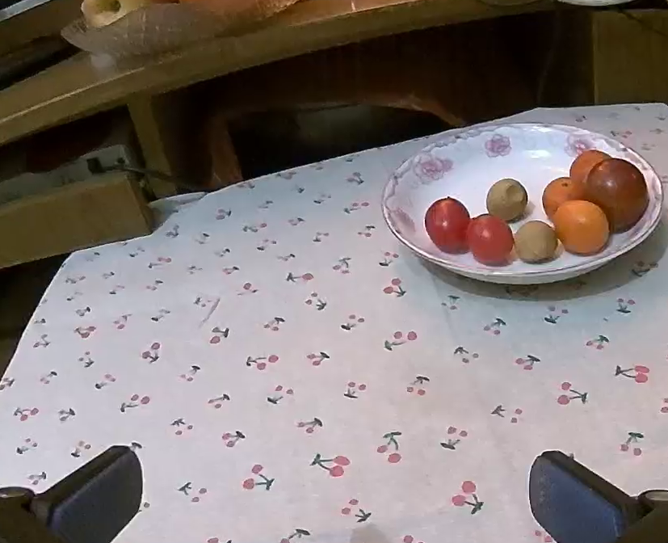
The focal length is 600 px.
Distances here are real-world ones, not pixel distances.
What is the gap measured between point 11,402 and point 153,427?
117 mm

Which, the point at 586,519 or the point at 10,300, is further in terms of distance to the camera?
the point at 10,300

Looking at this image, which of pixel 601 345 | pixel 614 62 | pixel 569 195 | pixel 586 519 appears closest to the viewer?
pixel 586 519

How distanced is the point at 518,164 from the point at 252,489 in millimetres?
300

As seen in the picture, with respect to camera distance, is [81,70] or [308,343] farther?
[81,70]

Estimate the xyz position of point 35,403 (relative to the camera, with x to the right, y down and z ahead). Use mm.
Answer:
(-190, 81, 343)

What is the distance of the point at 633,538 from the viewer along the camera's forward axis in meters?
0.075

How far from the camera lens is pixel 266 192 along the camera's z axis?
1.653 ft

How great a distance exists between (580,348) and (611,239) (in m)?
0.087

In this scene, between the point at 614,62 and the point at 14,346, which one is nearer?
the point at 614,62

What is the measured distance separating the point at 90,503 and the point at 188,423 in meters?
0.214

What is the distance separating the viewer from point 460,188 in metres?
0.424

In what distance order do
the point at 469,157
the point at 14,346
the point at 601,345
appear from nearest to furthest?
the point at 601,345 < the point at 469,157 < the point at 14,346

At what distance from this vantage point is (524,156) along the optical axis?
43.0cm

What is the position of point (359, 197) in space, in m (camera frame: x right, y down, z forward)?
(0.020, -0.057, 0.463)

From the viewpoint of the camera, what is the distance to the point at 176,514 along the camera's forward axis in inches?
10.31

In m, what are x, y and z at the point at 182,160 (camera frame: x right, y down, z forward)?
(-0.138, -0.103, 0.536)

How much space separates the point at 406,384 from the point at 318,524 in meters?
0.090

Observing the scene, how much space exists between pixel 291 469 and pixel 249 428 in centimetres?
3.7

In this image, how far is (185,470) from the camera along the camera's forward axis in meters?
0.285

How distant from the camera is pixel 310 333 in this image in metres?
0.351

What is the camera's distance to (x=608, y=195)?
329 millimetres

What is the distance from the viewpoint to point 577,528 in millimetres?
106
